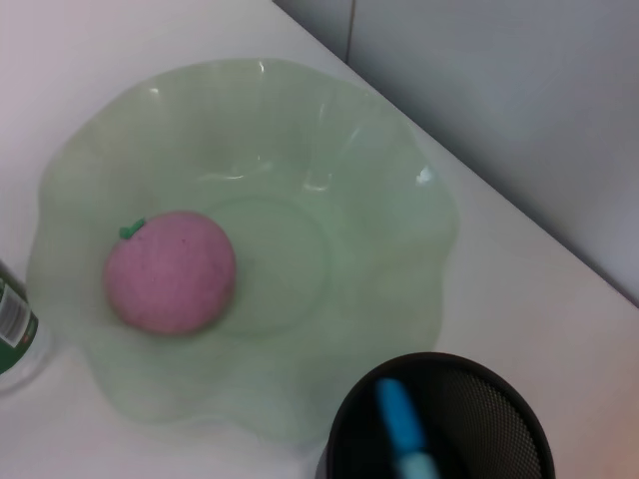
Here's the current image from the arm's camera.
After img = np.fliplr(img), which side of the blue scissors is the peach on, left or right?
a. left
b. right
Answer: b
Which way would a fan aimed from the peach at the blue scissors push the air, right or left as seen by the camera?
a. left
b. right
Answer: b
